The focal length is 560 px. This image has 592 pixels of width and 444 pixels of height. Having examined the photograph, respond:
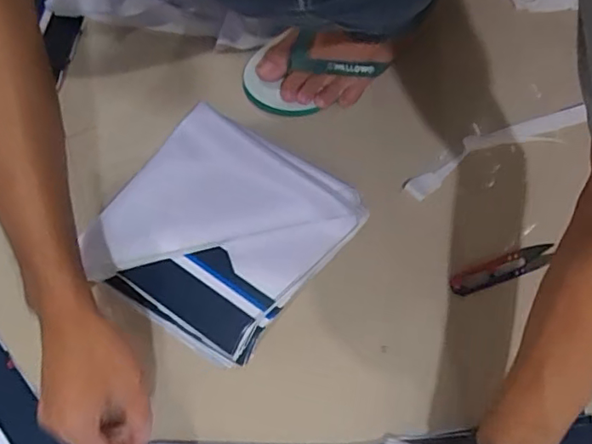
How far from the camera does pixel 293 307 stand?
0.58 metres

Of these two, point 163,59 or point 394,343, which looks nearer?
point 394,343

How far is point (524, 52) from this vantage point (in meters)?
0.71

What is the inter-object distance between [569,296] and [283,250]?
277 mm

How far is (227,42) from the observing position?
685 mm

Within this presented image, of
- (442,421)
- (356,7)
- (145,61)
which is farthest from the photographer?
(145,61)

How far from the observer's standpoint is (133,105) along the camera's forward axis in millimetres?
659

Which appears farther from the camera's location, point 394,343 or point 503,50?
point 503,50

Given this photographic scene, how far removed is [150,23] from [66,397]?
478 mm

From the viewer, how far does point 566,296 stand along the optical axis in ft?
1.28

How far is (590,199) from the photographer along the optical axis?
39.0cm

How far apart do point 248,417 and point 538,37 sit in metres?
0.57

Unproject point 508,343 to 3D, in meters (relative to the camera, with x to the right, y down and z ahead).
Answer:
(0.213, 0.122, 0.559)

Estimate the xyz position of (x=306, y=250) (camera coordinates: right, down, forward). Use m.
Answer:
(0.011, 0.029, 0.573)

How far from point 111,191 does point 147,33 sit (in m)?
0.21

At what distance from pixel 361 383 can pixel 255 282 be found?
0.473 ft

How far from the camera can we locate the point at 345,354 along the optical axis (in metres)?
0.56

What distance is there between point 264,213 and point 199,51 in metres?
0.24

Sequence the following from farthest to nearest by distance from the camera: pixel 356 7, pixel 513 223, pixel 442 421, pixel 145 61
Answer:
pixel 145 61
pixel 513 223
pixel 442 421
pixel 356 7

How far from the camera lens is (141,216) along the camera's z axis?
22.65 inches

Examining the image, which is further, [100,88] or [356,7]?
[100,88]

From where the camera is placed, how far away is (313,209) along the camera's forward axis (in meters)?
0.59

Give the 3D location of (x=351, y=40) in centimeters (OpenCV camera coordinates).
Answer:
(6.2, -20.3, 62.3)
